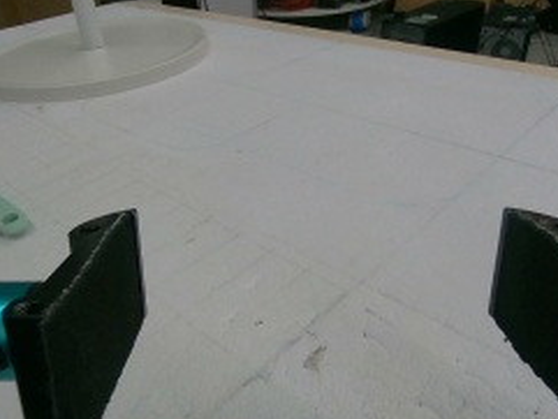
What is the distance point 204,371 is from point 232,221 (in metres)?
0.09

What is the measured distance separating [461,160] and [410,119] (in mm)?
59

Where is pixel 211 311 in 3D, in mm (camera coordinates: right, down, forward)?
(-25, 37, 183)

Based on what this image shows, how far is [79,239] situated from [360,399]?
9.9 cm

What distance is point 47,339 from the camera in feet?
0.20

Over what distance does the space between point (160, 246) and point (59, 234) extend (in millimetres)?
52

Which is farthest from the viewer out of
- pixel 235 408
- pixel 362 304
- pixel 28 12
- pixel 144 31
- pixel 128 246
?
pixel 28 12

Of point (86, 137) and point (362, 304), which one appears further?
point (86, 137)

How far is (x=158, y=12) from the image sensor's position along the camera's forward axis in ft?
2.11

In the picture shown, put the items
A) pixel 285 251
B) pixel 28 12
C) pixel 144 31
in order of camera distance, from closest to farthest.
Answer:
pixel 285 251 → pixel 144 31 → pixel 28 12

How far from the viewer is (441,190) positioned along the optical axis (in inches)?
9.52

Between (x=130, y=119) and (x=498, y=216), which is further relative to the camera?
(x=130, y=119)

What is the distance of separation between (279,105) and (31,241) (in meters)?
0.18

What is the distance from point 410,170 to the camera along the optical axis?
0.26 metres

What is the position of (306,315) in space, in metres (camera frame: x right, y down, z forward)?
(0.010, 0.038, 0.178)

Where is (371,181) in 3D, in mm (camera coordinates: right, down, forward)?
(46, -14, 253)

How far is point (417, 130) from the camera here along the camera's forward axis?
298 millimetres

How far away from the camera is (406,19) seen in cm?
166.8

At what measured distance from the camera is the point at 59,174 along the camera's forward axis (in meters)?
0.28

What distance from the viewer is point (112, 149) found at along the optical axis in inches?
11.99

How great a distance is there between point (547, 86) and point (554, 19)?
2.49 m

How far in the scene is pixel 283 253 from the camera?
208mm

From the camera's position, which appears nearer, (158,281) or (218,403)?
(218,403)
